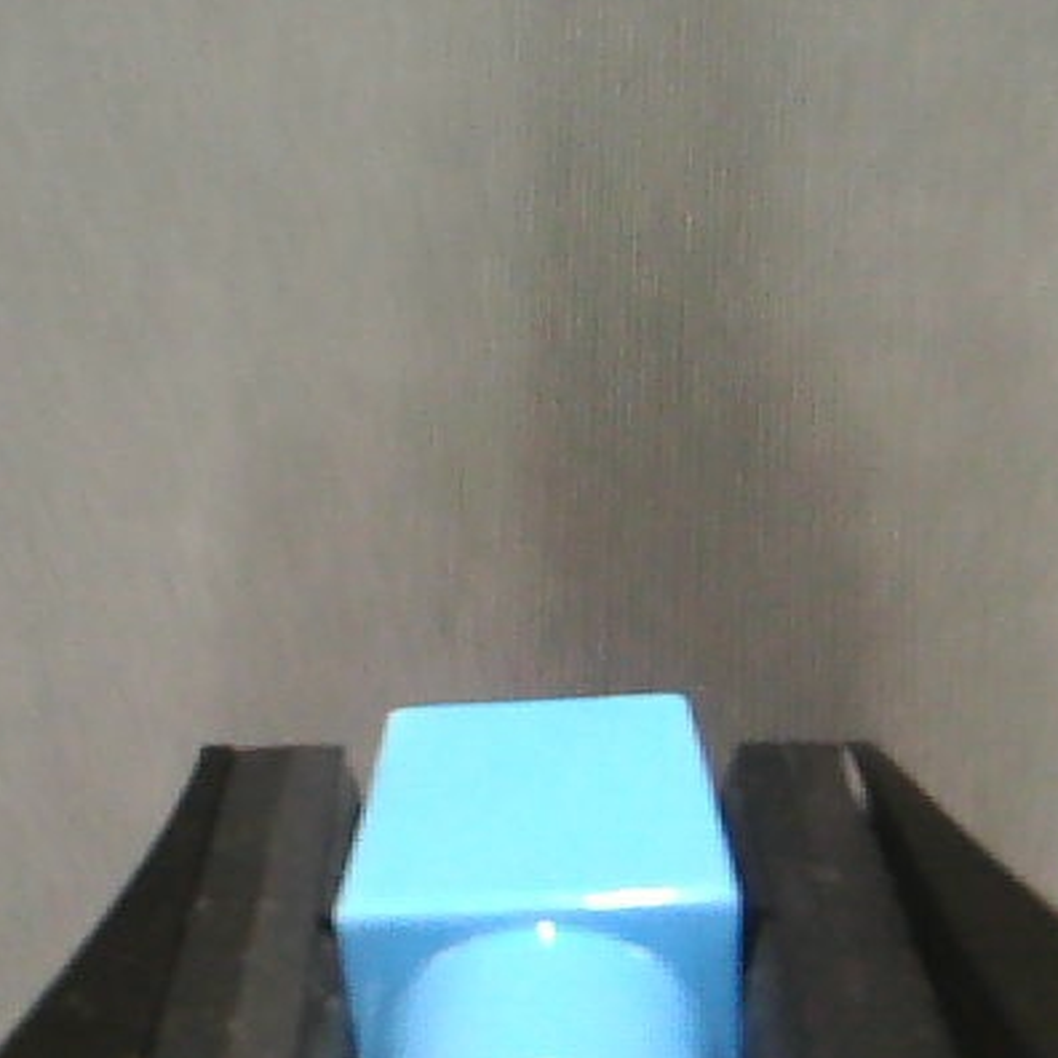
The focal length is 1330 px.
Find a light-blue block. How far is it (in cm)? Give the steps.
Pixel: (538, 912)
Endpoints: (337, 933), (738, 933)
Span in the image = 738 - 337 = 401 px
Physical span ≈ 2.7 cm
Depth = focal length * physical span / span in the image = 1330 * 2.7 / 401 = 9.0 cm
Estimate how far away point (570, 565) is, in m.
0.28
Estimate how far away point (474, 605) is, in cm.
28.1
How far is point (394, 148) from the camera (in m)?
0.30
